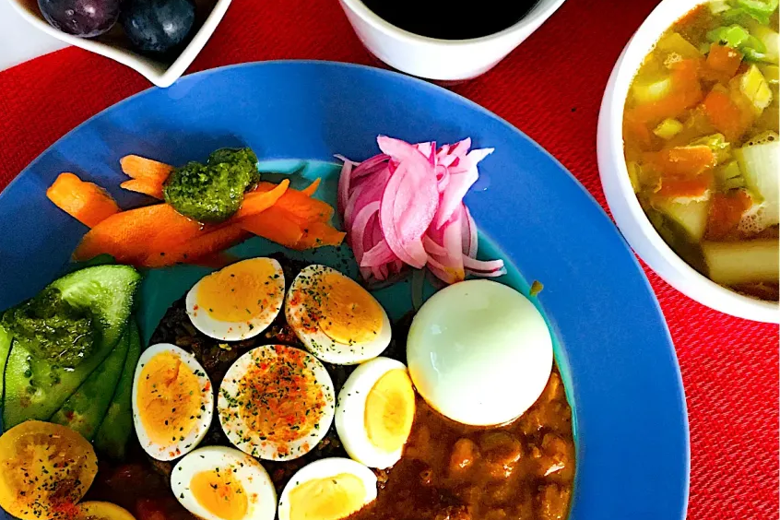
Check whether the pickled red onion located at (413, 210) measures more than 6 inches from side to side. nope
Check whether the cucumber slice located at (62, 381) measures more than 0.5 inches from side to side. yep
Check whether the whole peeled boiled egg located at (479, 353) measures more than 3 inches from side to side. nope
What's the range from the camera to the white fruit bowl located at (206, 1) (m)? 0.381 meters
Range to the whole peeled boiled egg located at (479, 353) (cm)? 38.7 centimeters
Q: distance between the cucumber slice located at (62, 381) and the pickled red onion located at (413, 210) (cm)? 13.7 centimeters
